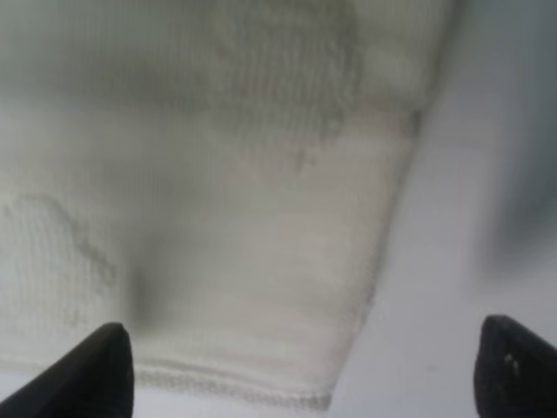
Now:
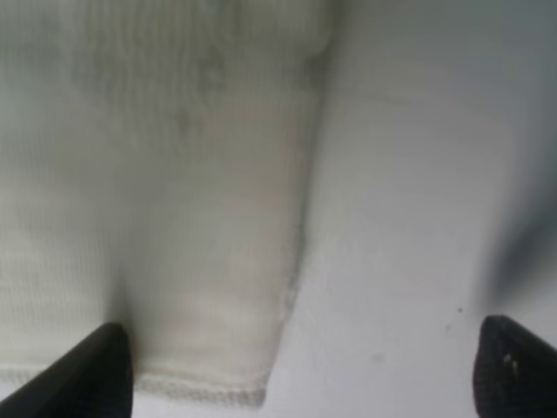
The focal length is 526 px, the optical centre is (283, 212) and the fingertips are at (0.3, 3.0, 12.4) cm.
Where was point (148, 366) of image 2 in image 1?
[229, 371]
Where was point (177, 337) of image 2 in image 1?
[252, 348]
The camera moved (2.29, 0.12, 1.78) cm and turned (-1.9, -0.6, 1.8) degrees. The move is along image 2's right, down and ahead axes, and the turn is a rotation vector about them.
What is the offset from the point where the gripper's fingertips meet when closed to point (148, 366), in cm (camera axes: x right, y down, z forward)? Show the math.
In image 1: (229, 371)
Lens distortion: small
With the camera's turn undone = (229, 371) rotated by (1.9, 0.6, -1.8) degrees = (240, 354)
Disparity in x = 240 − 148 = 92 px
Pixels from centre = 240 − 283 = -43 px
Depth = (focal length × move right − pixels from centre × move ahead) ÷ disparity = (526 × 2.29 − (-43) × 1.78) ÷ 92 = (1204.54 − (-76.54)) ÷ 92 = 1281.08 ÷ 92 = 13.9 cm
Right of the camera = (x − centre x) × depth ÷ focal length = (148 − 283) × 13.9 ÷ 526 = -3.6 cm
Down from the camera = (y − centre y) × depth ÷ focal length = (366 − 212) × 13.9 ÷ 526 = 4.1 cm
From the fingertips = (right, down, depth) − fingertips = (-3.6, 4.1, 13.9) − (0.3, 3.0, 12.4) = (-3.9, 1.1, 1.5) cm
Between the fingers? maybe
